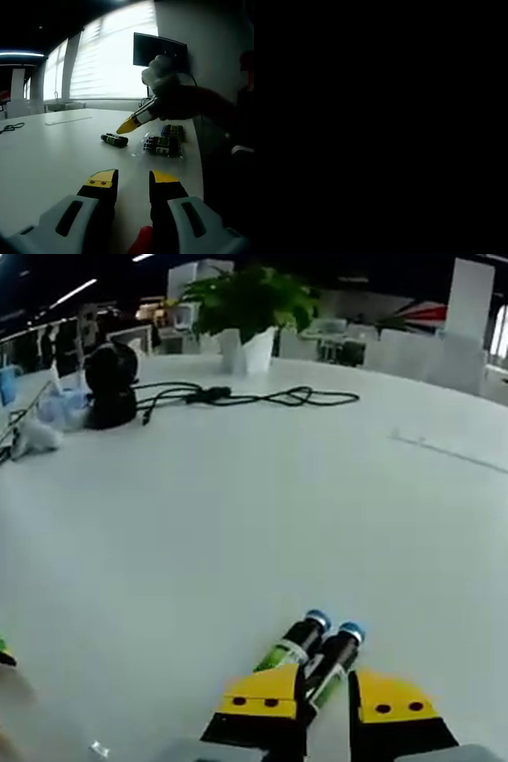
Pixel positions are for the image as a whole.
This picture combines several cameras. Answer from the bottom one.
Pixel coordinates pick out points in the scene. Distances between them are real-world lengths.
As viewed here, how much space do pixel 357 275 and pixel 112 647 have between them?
601.6 cm

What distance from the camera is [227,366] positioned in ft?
2.728

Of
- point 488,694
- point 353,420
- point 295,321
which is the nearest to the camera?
point 488,694

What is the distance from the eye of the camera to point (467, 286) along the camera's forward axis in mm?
3171

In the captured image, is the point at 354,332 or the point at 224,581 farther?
the point at 354,332

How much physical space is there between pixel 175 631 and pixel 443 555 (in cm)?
19.7

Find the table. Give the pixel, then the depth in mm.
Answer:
(474, 553), 203 mm

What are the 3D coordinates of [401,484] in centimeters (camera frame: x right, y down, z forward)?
(14.9, -2.5, 29.7)

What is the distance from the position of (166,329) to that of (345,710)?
518.2 cm

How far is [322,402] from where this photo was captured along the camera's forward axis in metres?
0.543

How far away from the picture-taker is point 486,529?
0.226 m

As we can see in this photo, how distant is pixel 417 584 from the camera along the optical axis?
0.610 ft

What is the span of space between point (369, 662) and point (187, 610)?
0.363 ft

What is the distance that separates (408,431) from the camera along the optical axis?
43.1 centimetres

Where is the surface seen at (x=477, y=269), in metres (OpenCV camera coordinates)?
(3.080, -3.861, 2.916)

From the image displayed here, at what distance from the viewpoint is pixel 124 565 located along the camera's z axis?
22.0 centimetres

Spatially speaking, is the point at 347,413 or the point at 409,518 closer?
the point at 409,518

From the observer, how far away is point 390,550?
0.216m
